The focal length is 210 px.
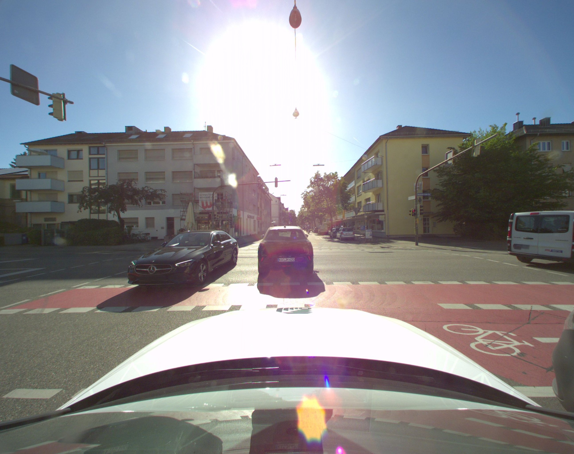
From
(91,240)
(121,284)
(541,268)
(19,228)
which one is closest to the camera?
(121,284)

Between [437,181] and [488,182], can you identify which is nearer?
[488,182]

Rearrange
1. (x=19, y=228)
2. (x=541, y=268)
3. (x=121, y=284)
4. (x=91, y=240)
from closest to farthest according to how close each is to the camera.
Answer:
1. (x=121, y=284)
2. (x=541, y=268)
3. (x=91, y=240)
4. (x=19, y=228)

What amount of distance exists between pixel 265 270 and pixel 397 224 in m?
23.3

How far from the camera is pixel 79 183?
27.0 m

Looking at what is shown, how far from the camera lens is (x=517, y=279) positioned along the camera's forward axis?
5.83 meters

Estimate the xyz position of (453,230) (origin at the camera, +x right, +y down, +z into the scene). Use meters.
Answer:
(19.36, 0.55, 25.63)

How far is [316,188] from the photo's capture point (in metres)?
36.3

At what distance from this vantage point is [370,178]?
27674 millimetres

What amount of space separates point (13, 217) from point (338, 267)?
41943mm

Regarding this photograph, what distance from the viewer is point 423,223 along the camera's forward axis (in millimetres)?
25731

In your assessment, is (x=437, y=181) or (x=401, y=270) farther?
(x=437, y=181)

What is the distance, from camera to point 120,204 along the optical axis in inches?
727

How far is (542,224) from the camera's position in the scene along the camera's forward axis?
7.44 m

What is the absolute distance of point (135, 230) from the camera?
1049 inches

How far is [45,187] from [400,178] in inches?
1671

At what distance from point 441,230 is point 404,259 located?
2124 centimetres

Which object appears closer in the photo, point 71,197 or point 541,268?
point 541,268

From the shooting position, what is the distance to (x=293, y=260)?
6.42m

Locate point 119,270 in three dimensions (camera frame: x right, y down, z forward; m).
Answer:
(-6.50, 1.66, 8.15)

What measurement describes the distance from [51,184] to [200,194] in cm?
1866

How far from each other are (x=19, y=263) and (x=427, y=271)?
17.7 m

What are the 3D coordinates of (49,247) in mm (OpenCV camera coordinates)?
(-21073, 1912, 18699)
